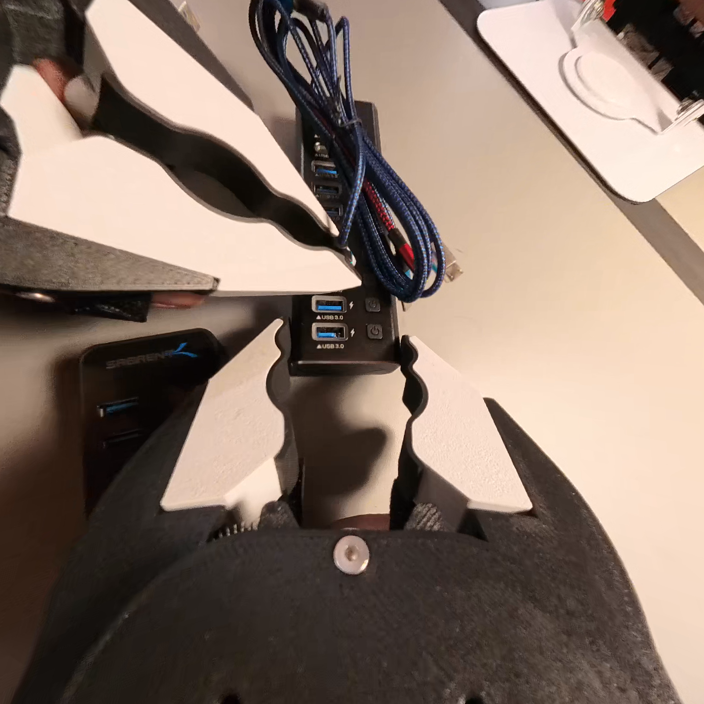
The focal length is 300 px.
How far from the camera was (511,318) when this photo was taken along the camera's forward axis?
0.189 meters

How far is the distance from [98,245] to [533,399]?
0.672 ft

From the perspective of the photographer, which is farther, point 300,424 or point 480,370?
point 480,370

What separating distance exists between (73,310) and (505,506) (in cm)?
12.9

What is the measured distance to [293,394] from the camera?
0.489 ft

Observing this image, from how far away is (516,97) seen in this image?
25.4cm

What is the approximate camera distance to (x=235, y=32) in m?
0.209

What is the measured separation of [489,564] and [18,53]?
14.2 cm

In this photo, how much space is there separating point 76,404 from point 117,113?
116 mm

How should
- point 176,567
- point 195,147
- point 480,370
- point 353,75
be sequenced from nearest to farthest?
point 176,567
point 195,147
point 480,370
point 353,75

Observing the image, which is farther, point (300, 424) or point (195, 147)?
point (300, 424)

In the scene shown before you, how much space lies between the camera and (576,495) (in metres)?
0.065

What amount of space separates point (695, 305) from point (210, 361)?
0.339 m

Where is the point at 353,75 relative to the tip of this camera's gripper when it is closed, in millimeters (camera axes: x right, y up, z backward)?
(3, 194, -68)

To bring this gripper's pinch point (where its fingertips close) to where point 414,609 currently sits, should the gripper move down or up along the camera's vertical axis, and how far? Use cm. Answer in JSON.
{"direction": "down", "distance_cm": 5.2}

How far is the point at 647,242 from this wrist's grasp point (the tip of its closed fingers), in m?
0.261

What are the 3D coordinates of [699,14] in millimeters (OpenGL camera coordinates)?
(1013, 982, -860)

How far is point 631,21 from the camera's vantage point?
3.394 feet

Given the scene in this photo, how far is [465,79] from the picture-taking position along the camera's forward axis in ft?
0.808

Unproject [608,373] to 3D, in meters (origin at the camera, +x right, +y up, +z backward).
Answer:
(0.166, -0.014, -0.192)

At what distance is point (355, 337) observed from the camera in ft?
0.435

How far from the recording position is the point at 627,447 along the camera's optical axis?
179 mm

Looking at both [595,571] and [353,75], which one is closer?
[595,571]

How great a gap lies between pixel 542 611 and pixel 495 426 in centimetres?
4.3

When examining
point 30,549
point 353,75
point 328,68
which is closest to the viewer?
point 30,549

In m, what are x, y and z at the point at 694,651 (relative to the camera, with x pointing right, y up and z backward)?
(0.178, -0.155, -0.153)

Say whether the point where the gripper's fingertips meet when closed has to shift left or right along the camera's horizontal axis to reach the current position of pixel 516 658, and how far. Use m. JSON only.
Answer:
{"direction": "right", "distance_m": 0.024}
